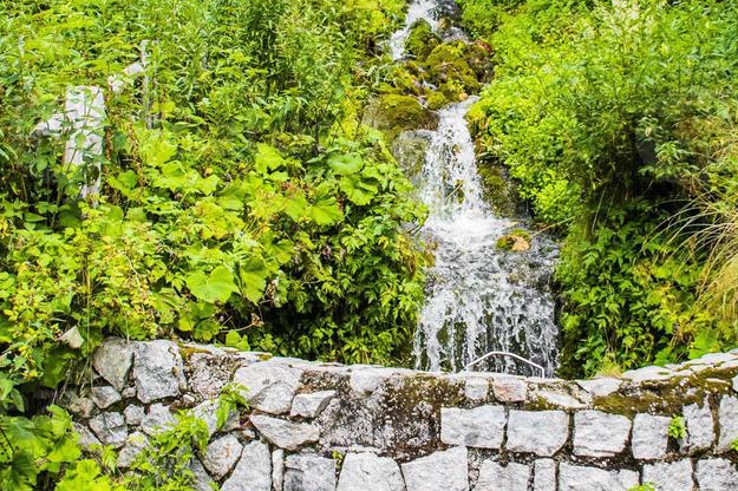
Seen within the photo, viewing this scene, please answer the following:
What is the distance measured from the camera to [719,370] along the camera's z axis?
515cm

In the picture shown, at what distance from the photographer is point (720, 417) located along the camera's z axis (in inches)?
197

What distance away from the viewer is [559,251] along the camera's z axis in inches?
320

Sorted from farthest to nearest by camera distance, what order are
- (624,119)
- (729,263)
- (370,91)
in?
(370,91)
(624,119)
(729,263)

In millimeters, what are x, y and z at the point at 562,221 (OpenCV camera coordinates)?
(1751, -223, 8472)

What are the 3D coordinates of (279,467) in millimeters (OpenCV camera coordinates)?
(-461, 1171, 5246)

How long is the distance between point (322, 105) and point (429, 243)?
212 centimetres

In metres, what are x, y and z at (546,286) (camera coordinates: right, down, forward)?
(1.48, 0.33, 7.85)

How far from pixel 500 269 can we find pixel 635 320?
1552 millimetres

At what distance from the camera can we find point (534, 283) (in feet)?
25.9

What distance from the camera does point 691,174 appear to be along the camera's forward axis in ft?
21.7

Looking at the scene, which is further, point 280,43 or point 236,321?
point 280,43

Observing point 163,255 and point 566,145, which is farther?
point 566,145

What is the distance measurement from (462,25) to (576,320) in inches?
224

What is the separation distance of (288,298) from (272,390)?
1.23 metres

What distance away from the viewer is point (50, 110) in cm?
556

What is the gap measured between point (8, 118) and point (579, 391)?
3519mm

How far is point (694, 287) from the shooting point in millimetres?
6503

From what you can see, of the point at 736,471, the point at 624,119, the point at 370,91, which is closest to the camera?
the point at 736,471

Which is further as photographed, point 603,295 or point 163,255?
point 603,295

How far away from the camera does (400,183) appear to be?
6808 mm

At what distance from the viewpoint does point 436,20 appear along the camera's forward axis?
38.7 ft

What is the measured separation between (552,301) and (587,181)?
41.0 inches
